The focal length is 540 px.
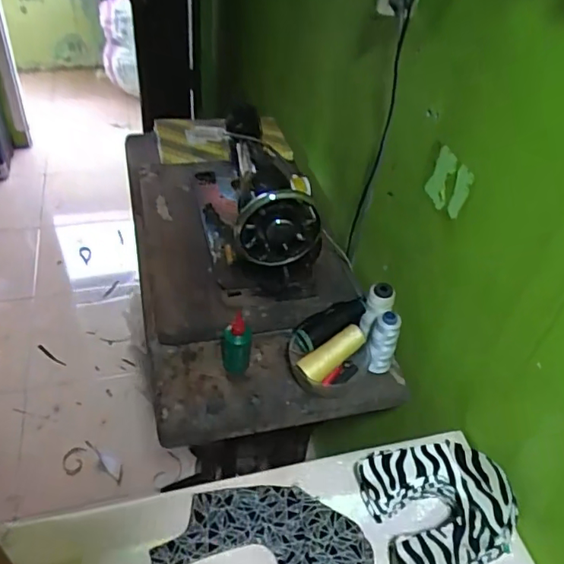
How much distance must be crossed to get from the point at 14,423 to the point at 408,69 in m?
1.37

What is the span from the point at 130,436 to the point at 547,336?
123.8 cm

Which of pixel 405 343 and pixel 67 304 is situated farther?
pixel 67 304

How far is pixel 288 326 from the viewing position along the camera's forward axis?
2.957 feet

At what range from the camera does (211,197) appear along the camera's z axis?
1.11 m

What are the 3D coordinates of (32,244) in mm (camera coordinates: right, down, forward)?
(-930, -140, 2020)

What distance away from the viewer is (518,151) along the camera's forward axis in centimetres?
81.2

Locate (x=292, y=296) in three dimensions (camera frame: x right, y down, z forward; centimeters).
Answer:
(1.8, 2.6, 94.0)

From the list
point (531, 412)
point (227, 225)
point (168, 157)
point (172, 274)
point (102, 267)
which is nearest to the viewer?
point (531, 412)

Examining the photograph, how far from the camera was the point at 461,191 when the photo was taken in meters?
0.72

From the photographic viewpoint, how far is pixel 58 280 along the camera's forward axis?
198.7cm

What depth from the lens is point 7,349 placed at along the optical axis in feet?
5.51

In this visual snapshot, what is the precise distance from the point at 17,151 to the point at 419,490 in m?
2.32

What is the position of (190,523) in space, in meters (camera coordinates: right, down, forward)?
(-0.108, 0.284, 0.639)

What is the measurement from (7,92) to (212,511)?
229.4 cm

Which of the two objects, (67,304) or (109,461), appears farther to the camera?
(67,304)

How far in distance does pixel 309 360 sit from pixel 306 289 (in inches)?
7.30

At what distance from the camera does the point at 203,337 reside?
0.86m

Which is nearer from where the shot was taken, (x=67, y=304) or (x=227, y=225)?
(x=227, y=225)

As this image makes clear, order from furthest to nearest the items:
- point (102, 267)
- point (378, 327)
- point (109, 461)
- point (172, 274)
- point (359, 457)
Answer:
point (102, 267) > point (109, 461) > point (172, 274) > point (378, 327) > point (359, 457)

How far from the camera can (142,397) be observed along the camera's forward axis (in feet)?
5.39

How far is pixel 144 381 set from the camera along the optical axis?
1.68 m

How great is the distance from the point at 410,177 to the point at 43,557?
72.2cm
